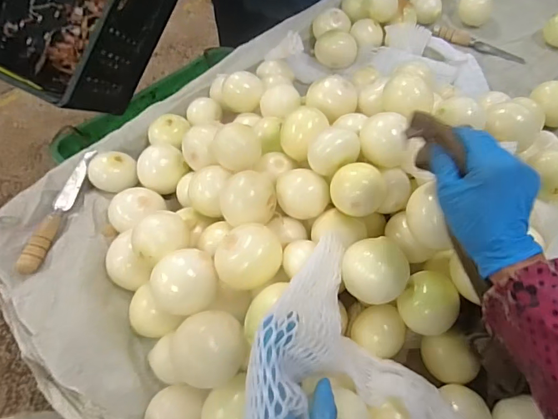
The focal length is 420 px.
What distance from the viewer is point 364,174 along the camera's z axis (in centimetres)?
50.6

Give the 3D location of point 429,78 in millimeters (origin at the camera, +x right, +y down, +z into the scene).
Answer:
(246, -212, 649)

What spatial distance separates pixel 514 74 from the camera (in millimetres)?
810

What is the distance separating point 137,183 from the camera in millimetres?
713

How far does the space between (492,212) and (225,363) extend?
1.063ft

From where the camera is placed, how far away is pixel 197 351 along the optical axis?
0.485 metres

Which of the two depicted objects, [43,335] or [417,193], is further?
[43,335]

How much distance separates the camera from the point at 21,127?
204.3 cm

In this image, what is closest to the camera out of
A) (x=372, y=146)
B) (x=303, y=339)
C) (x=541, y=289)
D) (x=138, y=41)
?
(x=541, y=289)

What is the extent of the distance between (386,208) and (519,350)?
9.25 inches

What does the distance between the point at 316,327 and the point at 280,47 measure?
56.6cm

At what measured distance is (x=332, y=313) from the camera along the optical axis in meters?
0.455

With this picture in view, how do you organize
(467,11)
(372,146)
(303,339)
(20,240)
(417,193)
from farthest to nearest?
(467,11), (20,240), (372,146), (417,193), (303,339)

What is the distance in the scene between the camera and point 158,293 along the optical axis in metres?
0.514

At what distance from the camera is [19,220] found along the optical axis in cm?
68.3

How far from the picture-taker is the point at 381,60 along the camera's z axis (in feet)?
2.586

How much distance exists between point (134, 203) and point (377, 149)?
361 mm

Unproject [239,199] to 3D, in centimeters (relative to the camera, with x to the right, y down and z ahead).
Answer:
(-4.6, -1.3, 54.6)

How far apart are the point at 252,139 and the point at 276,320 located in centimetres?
27.7

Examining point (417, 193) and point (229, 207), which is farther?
point (229, 207)

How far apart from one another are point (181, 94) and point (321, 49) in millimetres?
280

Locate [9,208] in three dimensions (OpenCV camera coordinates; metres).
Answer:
(-0.389, -0.003, 0.684)

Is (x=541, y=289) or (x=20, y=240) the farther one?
(x=20, y=240)
